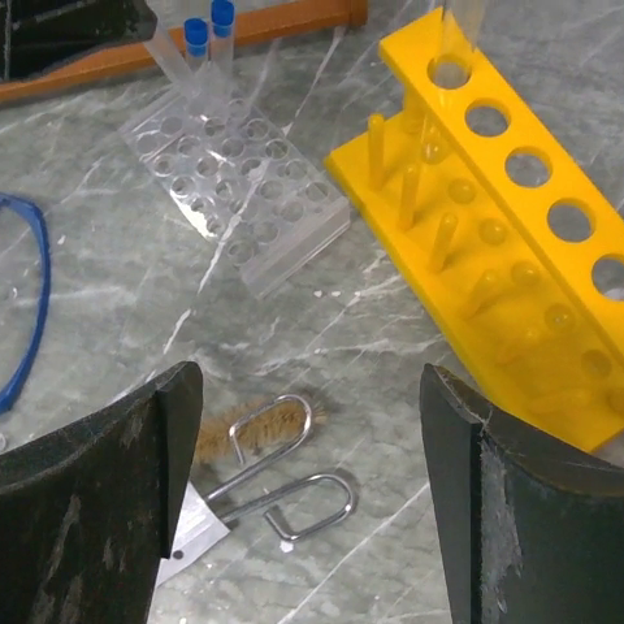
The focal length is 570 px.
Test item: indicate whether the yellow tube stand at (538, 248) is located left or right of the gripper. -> right
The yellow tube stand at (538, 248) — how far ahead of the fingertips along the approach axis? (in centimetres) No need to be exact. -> 10 centimeters
